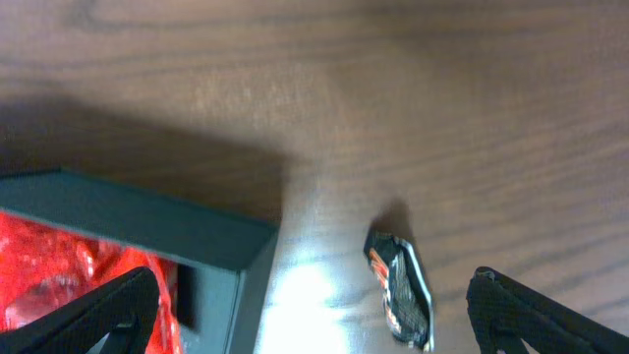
**Please compute the straight-line distance between point x=520, y=244 and point x=173, y=334. (Unit: centimeters) No need to be exact. Answer in a sentence.**
Taking depth into account, point x=520, y=244 and point x=173, y=334 are 24 cm apart.

**what is distance of point x=488, y=94 to the camera
(Unit: centimeters) No need to be exact. Answer in a sentence.**
The camera is separated from point x=488, y=94 by 20 cm.

**What distance separates point x=251, y=77 from point x=364, y=270 (centimeters)? No need to be exact. Answer in a sentence.**
From point x=251, y=77 to point x=364, y=270 it is 16 cm.

**How far from the camera would you say point x=520, y=244 is (centimeters)? No need to be exact. Answer in a sentence.**
Point x=520, y=244 appears at a camera distance of 21 cm.

**Quick one: depth of point x=173, y=334 (centimeters)? No need to be exact. Answer in a sentence.**
Point x=173, y=334 lies at roughly 22 cm from the camera.

